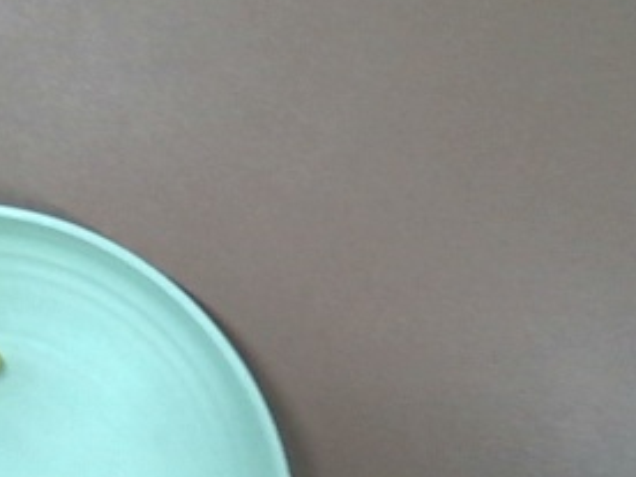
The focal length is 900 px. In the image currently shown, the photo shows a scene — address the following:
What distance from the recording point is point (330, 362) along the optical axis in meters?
0.283

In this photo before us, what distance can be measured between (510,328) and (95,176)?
13.8 centimetres

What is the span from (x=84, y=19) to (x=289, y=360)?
0.407 feet

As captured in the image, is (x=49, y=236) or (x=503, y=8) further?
(x=503, y=8)

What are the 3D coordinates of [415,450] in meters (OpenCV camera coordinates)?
(0.031, 0.067, 0.285)

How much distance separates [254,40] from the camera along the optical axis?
283 mm

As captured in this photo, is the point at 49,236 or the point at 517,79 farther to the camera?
the point at 517,79

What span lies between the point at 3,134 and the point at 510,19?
15.9 cm

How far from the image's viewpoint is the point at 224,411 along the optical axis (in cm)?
26.6

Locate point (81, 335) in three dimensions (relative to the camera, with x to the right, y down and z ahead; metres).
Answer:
(-0.073, 0.030, 0.270)

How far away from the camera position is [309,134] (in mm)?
284

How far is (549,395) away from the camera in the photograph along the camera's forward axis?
28.9 centimetres

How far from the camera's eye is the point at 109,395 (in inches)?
10.69

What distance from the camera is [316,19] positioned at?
0.932 feet

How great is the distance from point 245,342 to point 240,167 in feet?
0.179

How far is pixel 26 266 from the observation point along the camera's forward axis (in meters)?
0.266

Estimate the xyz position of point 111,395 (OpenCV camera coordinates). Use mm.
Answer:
(-64, 49, 272)

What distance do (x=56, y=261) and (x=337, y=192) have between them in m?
0.089

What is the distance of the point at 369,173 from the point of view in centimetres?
28.5

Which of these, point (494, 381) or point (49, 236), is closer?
point (49, 236)

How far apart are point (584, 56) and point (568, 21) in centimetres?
1.1
